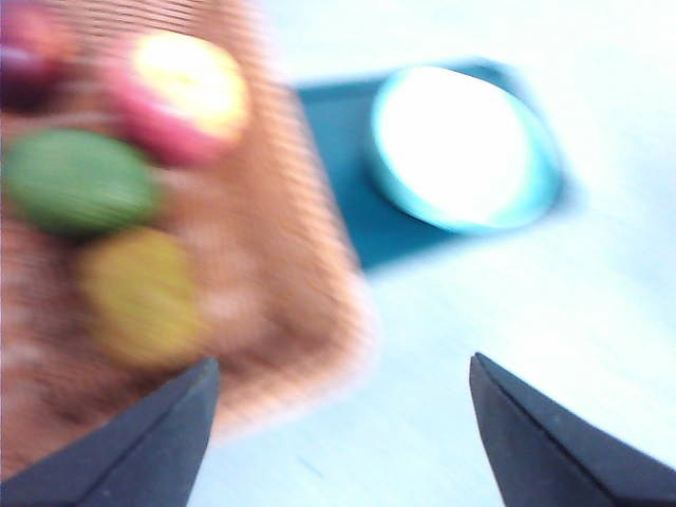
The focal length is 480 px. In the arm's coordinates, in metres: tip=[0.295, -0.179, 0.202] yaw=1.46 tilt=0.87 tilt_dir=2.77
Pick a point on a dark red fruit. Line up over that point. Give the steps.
Dark red fruit: at (27, 52)
Going straight down, the gripper lands at: (257, 444)
Offset right in the picture: about -0.143 m
Offset up in the picture: about 0.177 m
Picture right, in the arm's axes = (cos(yaw), sin(yaw)) = (cos(1.46), sin(1.46)) = (0.111, 0.994)
Picture up, in the arm's axes = (-sin(yaw), cos(yaw)) = (-0.994, 0.111)
Move = offset right * picture right + offset up * picture up = -0.143 * (0.111, 0.994) + 0.177 * (-0.994, 0.111) = (-0.192, -0.122) m
Target = tip + move = (0.295, -0.179) + (-0.192, -0.122) = (0.103, -0.301) m
Length of the move = sqrt((-0.192)^2 + (-0.122)^2) = 0.227 m
Lined up to begin with (within 0.02 m)? 0.227 >= 0.02, so no
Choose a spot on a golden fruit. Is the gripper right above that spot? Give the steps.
Golden fruit: at (143, 297)
Going straight down, the gripper lands at: (257, 444)
Offset right in the picture: about -0.068 m
Offset up in the picture: about 0.058 m
Picture right, in the arm's axes = (cos(yaw), sin(yaw)) = (cos(1.46), sin(1.46)) = (0.111, 0.994)
Picture up, in the arm's axes = (-sin(yaw), cos(yaw)) = (-0.994, 0.111)
Move = offset right * picture right + offset up * picture up = -0.068 * (0.111, 0.994) + 0.058 * (-0.994, 0.111) = (-0.065, -0.061) m
Target = tip + move = (0.295, -0.179) + (-0.065, -0.061) = (0.230, -0.240) m
Length of the move = sqrt((-0.065)^2 + (-0.061)^2) = 0.089 m
Lined up (within 0.02 m)? 0.089 >= 0.02, so no
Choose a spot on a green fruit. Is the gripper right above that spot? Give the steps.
Green fruit: at (78, 181)
Going straight down, the gripper lands at: (257, 444)
Offset right in the picture: about -0.106 m
Offset up in the picture: about 0.110 m
Picture right, in the arm's axes = (cos(yaw), sin(yaw)) = (cos(1.46), sin(1.46)) = (0.111, 0.994)
Picture up, in the arm's axes = (-sin(yaw), cos(yaw)) = (-0.994, 0.111)
Move = offset right * picture right + offset up * picture up = -0.106 * (0.111, 0.994) + 0.110 * (-0.994, 0.111) = (-0.121, -0.093) m
Target = tip + move = (0.295, -0.179) + (-0.121, -0.093) = (0.174, -0.272) m
Length of the move = sqrt((-0.121)^2 + (-0.093)^2) = 0.153 m
Lined up (within 0.02 m)? 0.153 >= 0.02, so no
